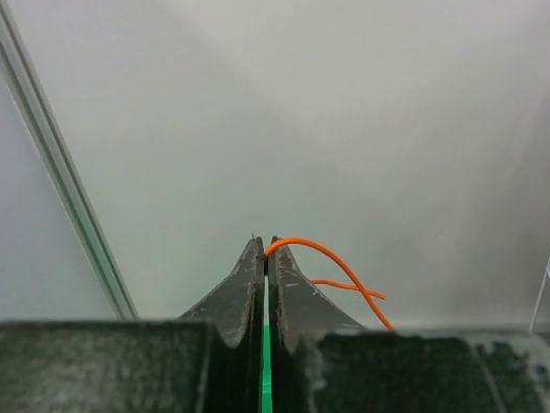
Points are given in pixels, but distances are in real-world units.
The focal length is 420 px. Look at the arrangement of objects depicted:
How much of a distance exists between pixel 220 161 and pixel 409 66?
1.009 ft

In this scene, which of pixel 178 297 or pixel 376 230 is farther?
pixel 178 297

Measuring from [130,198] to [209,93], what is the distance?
0.790 feet

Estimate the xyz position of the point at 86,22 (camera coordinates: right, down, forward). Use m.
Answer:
(-0.258, -0.251, 0.554)

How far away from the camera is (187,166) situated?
66.1 centimetres

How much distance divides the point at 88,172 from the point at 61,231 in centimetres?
10.8

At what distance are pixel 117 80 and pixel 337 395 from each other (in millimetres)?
641

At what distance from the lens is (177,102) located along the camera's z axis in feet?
1.98

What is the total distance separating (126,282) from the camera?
82.2 cm

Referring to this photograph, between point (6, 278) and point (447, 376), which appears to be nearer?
point (447, 376)

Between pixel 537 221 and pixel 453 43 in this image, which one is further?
pixel 537 221

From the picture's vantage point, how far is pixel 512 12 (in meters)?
0.50

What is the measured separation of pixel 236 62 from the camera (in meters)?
0.56

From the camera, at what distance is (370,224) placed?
2.262ft

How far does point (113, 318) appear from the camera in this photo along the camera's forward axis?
0.82 metres

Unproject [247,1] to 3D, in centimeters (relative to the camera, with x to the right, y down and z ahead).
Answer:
(-3.5, -26.3, 52.2)

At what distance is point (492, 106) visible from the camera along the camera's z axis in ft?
1.85

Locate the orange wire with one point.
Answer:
(337, 260)
